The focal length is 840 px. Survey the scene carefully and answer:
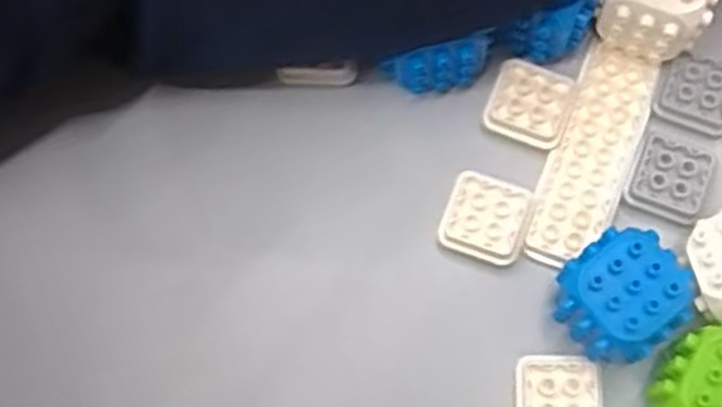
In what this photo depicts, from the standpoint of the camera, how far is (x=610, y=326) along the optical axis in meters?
0.240

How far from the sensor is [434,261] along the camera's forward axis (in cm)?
28.1

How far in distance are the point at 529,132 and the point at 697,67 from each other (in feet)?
0.207

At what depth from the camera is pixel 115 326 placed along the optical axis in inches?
11.13

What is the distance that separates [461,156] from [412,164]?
0.057 ft

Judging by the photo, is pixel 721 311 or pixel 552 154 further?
pixel 552 154

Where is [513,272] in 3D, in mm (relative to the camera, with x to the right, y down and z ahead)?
(52, 24, 280)

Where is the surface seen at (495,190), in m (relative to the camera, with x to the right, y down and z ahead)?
(0.046, -0.004, 0.281)

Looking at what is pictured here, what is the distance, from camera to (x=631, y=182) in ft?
0.912

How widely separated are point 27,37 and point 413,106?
122mm

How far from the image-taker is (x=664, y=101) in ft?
0.944

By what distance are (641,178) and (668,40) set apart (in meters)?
0.045

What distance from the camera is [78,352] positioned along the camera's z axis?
11.01 inches

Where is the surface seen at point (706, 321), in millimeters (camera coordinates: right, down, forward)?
(106, 36, 245)

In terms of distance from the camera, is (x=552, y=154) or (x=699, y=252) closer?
(x=699, y=252)

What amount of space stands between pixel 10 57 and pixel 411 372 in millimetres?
151

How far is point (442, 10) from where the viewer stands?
25.5 centimetres

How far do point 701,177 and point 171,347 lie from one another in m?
0.186

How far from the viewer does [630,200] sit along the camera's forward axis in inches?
10.94

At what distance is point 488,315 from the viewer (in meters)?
0.275
